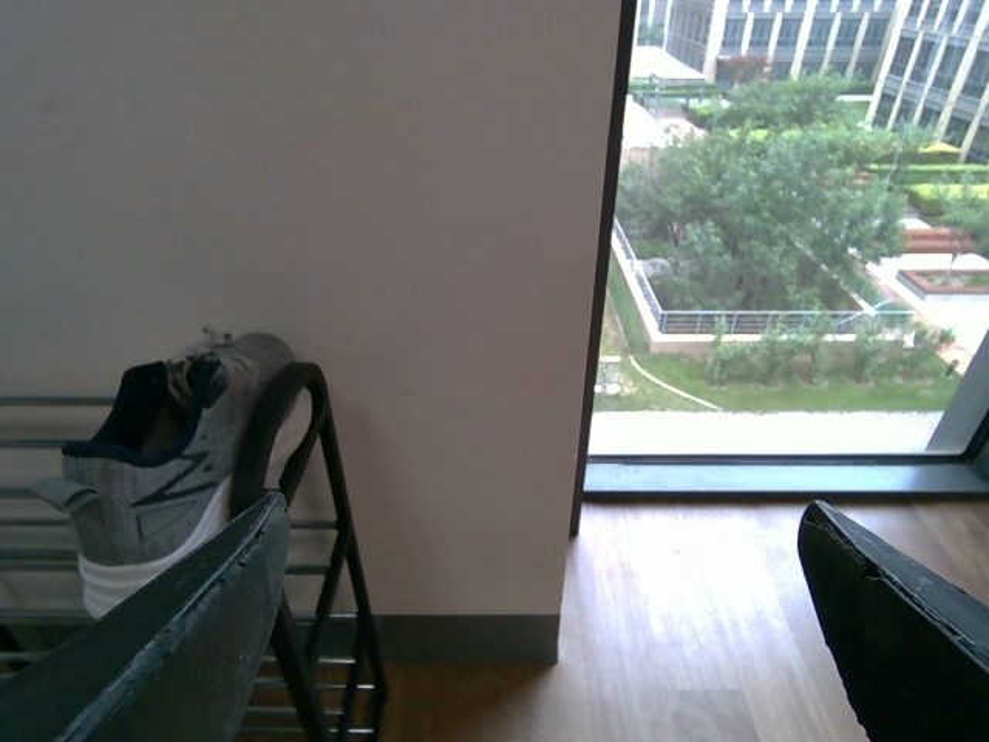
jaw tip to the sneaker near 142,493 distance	0.305 m
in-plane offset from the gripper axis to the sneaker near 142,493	left: 0.198 m and down: 0.149 m
